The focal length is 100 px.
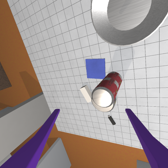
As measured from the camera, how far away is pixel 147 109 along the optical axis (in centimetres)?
31.3

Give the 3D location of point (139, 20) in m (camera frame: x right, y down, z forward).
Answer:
(0.137, -0.159, 0.240)

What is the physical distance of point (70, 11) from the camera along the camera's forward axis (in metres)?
0.32

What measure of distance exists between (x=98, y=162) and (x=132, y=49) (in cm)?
191.2

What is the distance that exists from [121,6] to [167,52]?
0.542ft

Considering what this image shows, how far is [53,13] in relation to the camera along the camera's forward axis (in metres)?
0.34

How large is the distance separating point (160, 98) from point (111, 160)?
1.58 metres

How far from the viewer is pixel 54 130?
1.86 m

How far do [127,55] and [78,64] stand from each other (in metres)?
0.17

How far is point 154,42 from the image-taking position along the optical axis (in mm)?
245

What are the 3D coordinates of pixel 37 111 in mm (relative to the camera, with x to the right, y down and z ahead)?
(-612, 360, 1355)

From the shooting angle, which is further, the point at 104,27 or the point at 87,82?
the point at 87,82

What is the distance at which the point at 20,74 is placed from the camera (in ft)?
5.50

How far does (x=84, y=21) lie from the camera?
1.005 feet

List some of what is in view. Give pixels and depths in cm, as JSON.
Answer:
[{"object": "plate", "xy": [128, 19], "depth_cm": 24.9}, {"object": "block", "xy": [86, 93], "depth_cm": 37.7}, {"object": "tile", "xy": [95, 68], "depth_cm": 34.1}, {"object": "plug", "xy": [111, 120], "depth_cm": 38.6}, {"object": "can", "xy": [107, 90], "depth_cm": 20.9}]

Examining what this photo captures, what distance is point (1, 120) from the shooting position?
102.8 centimetres

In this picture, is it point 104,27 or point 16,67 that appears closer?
point 104,27
